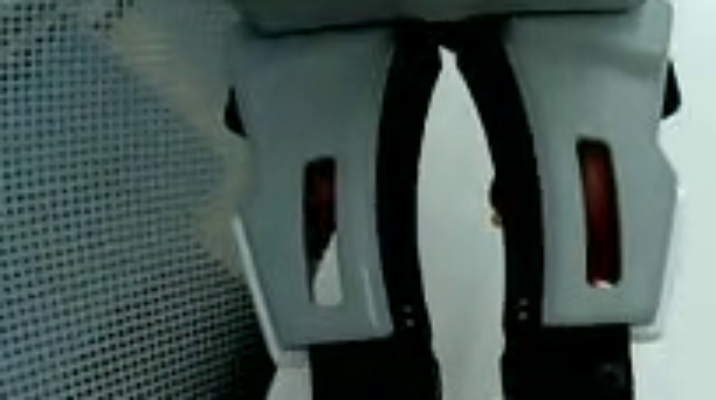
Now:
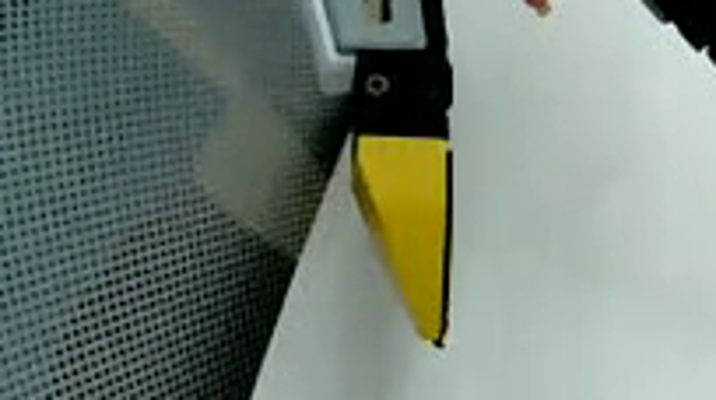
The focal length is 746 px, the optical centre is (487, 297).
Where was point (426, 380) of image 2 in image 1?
out of view
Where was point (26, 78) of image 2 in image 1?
[26, 141]
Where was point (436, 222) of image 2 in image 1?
moved
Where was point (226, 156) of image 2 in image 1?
[223, 221]
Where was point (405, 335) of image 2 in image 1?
out of view
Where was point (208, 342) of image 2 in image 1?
out of view
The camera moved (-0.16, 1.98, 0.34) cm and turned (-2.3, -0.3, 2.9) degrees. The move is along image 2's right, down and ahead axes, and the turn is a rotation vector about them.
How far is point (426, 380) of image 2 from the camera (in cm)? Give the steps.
In image 1: out of view, so can't triangulate
Estimated depth ≈ 24.2 cm
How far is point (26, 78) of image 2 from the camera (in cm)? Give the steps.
In image 1: (26, 141)
Lens distortion: too large to triangulate
Estimated depth ≈ 20.2 cm
